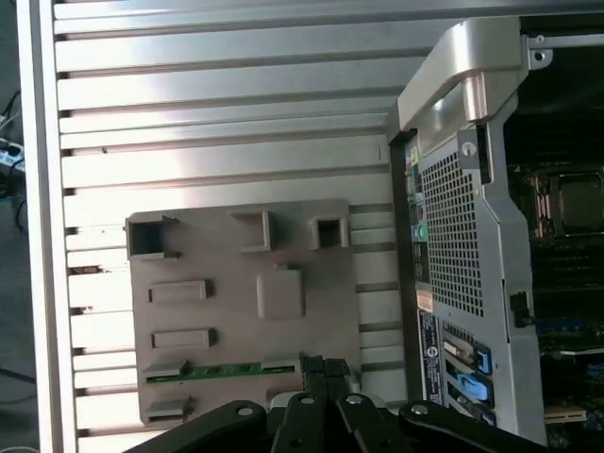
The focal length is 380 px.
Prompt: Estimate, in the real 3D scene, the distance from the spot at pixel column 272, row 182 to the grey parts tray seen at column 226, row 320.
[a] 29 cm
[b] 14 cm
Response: b

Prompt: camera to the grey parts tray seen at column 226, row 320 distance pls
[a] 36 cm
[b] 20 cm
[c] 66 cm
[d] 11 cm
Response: a

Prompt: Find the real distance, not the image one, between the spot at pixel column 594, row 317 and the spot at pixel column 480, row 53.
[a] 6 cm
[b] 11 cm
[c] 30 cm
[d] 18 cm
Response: c

